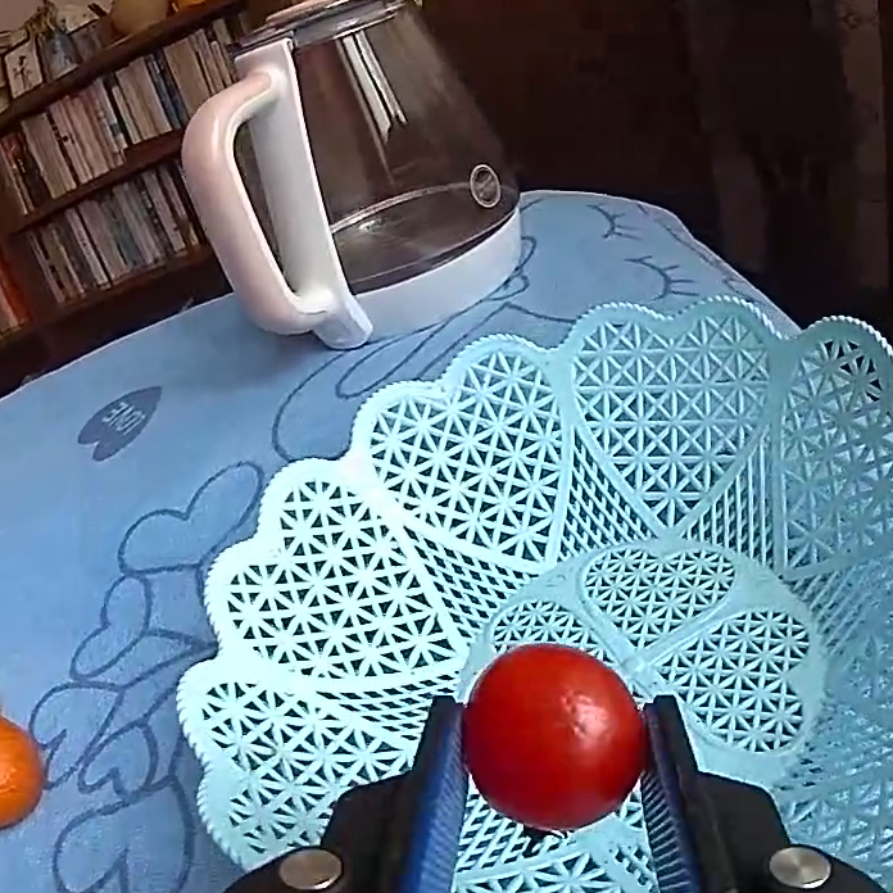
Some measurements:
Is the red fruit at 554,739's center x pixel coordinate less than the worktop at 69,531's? no
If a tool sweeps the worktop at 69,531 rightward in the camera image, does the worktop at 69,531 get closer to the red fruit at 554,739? yes
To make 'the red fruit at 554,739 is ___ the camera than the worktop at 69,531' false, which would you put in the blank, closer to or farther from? farther from
